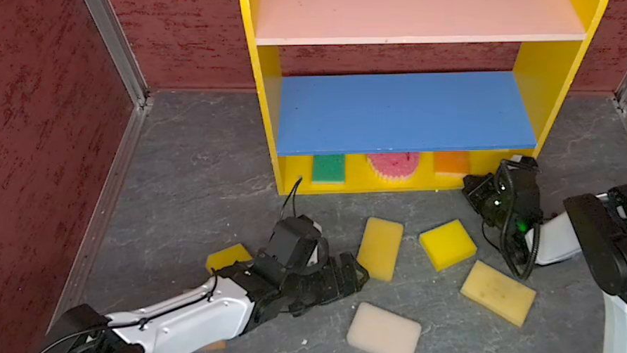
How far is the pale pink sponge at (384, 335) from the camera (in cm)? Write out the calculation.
Actual size ≈ 11.5 cm
Edges: (352, 322), (416, 348)
Size in the image = sqrt((416 - 352)^2 + (348 - 322)^2) = 69 px
Focal length ≈ 510 px
Distance from the camera = focal length * actual size / size in the image = 510 * 11.5 / 69 = 85.0 cm
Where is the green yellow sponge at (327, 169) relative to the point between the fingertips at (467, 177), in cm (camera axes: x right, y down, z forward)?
-29.2, -1.6, -0.3
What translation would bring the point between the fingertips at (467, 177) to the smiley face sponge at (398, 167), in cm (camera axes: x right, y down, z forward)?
-14.6, -2.2, -2.7
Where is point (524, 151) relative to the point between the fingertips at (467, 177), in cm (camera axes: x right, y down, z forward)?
9.5, -5.6, -7.4
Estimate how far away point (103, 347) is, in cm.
47.2
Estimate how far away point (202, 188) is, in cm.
106.3
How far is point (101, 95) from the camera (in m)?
1.116
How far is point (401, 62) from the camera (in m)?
1.205
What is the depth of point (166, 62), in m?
1.206
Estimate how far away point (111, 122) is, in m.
1.153
